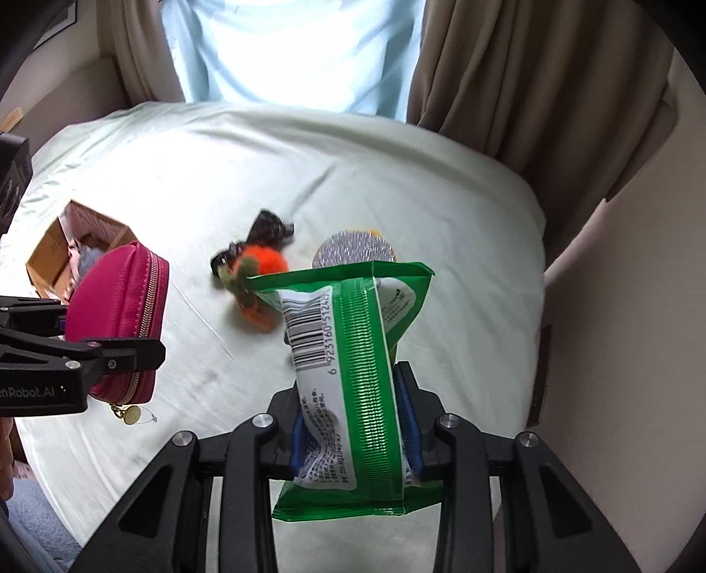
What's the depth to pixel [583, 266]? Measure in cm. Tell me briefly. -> Seen from the camera, pixel [583, 266] lies at a depth of 43.6 centimetres.
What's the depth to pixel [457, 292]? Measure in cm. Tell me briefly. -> Seen from the camera, pixel [457, 292] lies at a depth of 32.3 centimetres.
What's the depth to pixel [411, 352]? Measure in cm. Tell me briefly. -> Seen from the camera, pixel [411, 352] lies at a depth of 28.3 centimetres.
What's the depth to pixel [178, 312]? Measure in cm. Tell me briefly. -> Seen from the camera, pixel [178, 312] lies at a depth of 29.1 centimetres.
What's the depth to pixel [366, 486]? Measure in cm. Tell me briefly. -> Seen from the camera, pixel [366, 486] lies at a depth of 7.0 centimetres.
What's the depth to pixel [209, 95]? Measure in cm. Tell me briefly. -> Seen from the camera, pixel [209, 95] lies at a depth of 84.4 centimetres.
